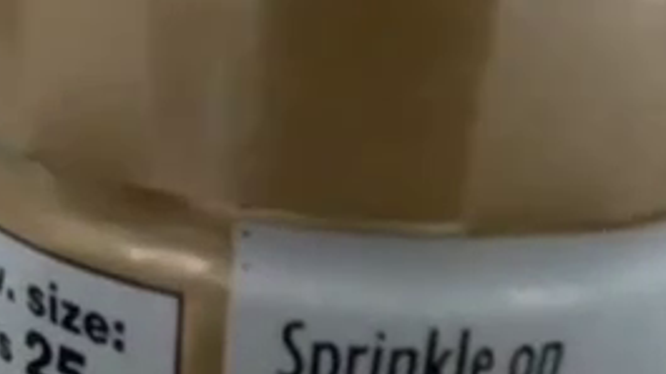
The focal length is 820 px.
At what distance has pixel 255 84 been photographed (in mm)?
46

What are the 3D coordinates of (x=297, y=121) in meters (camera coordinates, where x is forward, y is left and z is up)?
(0.046, 0.002, 0.004)

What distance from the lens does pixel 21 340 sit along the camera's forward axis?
53 mm

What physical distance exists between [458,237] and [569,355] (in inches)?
0.43

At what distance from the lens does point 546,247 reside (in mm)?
52

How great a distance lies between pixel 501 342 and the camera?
51mm

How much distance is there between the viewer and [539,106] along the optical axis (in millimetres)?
49

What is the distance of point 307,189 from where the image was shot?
0.048 meters

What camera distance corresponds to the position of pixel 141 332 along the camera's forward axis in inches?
1.95

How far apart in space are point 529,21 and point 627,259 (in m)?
0.017

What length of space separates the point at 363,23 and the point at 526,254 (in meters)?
0.017

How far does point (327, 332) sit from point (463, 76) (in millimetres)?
16

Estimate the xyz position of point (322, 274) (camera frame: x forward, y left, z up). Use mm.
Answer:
(48, 1, -5)

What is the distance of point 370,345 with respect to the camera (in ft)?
0.161

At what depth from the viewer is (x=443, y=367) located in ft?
0.165

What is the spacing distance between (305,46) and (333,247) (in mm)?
12

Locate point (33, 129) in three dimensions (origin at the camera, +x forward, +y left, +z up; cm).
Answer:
(5.0, 1.9, 0.4)
